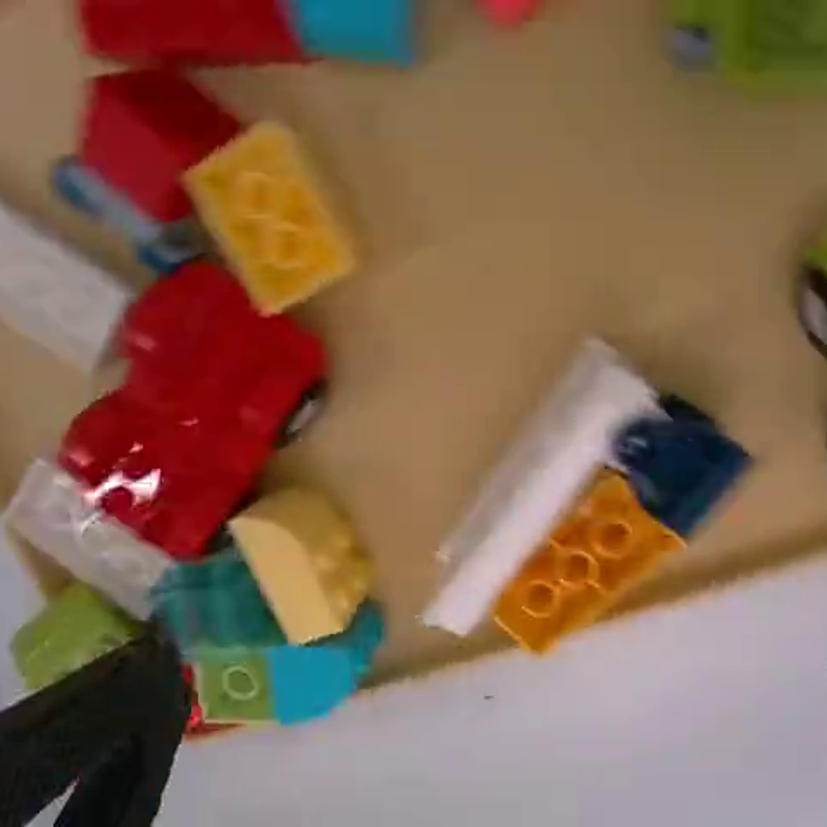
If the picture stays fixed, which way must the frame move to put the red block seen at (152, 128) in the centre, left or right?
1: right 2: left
2
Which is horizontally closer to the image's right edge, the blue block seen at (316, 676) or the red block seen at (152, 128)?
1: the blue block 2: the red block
1
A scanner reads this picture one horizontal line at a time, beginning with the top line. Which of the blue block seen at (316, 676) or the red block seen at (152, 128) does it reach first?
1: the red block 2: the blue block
1
